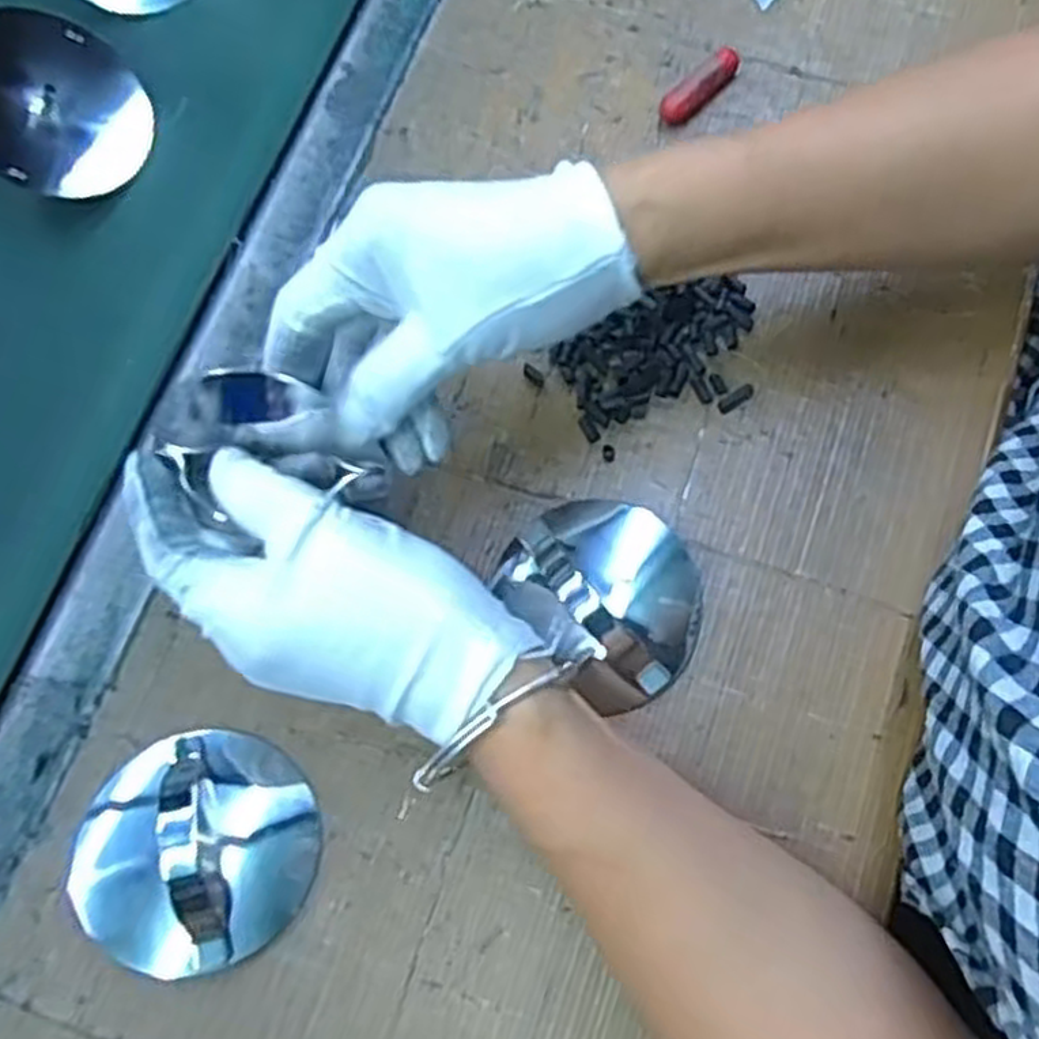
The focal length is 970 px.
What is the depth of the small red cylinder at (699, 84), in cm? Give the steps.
Edge pixels: (659, 125), (738, 55)
Real size ≈ 5.1 cm
Size in the image = √((738 - 659)² + (125 - 55)²) = 106 px
Distance = focal length × real size / size in the image = 970 × 5.1 / 106 = 46.7 cm
